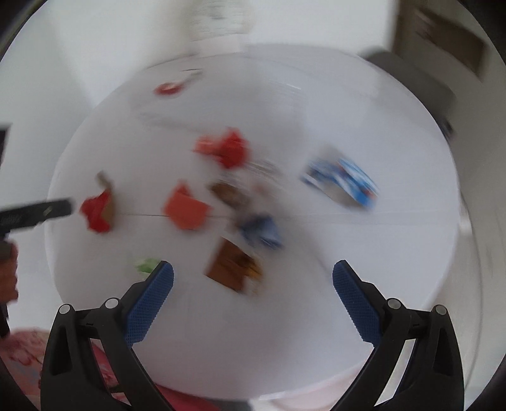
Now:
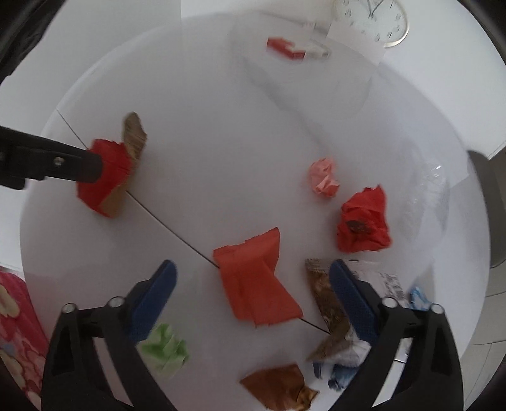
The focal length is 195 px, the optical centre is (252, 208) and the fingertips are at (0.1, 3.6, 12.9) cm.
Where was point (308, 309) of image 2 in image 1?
[220, 206]
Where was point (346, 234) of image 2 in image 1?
[224, 160]
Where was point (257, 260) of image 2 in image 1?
[177, 195]
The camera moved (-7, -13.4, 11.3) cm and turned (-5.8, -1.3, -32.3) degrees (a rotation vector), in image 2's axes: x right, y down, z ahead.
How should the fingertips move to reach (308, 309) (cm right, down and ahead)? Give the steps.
In image 1: (220, 206)
Lens distortion: too large to triangulate
Depth by eye ≈ 15.0 cm
Right of the camera ≈ 4.9 cm
Down from the camera ≈ 8.8 cm
Offset = (right, down, depth) - fingertips = (4.9, 8.8, 15.0) - (0.1, 3.6, 12.9) = (4.8, 5.2, 2.1) cm
Is that point where the fingertips would close? no
